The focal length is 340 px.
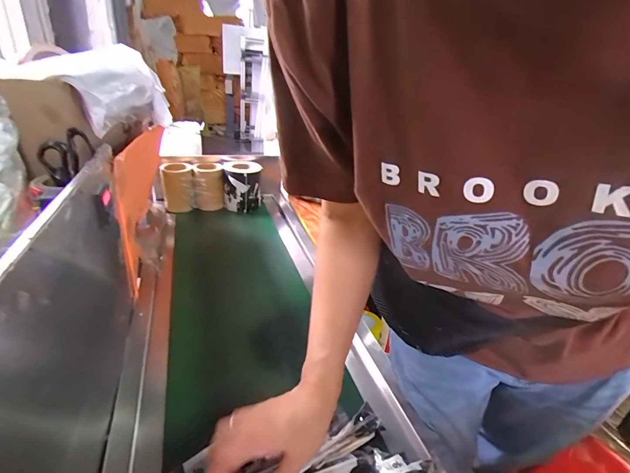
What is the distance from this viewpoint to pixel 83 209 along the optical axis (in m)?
0.430

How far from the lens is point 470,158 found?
0.645 feet

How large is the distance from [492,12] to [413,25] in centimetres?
4.0

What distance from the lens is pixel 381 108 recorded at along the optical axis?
0.712ft

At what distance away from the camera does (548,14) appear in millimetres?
147

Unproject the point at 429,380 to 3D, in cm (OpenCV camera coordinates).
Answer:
(16.2, 20.3, 48.4)

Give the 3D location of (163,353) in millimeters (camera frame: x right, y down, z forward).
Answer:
(-295, 228, 668)

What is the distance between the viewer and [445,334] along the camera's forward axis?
37.8cm

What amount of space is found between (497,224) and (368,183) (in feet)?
0.301

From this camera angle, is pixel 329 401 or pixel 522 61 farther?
pixel 329 401

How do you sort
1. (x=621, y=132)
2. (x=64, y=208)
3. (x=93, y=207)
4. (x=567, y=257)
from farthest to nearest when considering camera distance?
(x=93, y=207), (x=64, y=208), (x=567, y=257), (x=621, y=132)

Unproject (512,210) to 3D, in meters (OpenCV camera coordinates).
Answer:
(0.114, -0.015, 0.199)

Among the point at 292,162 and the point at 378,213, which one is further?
the point at 292,162

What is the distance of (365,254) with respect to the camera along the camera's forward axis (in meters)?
0.403

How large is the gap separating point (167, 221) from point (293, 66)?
97.2 cm

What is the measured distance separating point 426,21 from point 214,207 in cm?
106.1

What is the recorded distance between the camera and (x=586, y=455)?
25.45 inches

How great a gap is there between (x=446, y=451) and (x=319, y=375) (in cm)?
31.2

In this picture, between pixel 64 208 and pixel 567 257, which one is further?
pixel 64 208

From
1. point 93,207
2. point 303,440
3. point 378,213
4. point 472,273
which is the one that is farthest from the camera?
point 93,207

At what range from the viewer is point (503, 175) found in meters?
0.193

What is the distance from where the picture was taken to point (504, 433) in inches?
25.21

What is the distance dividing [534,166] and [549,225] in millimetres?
35
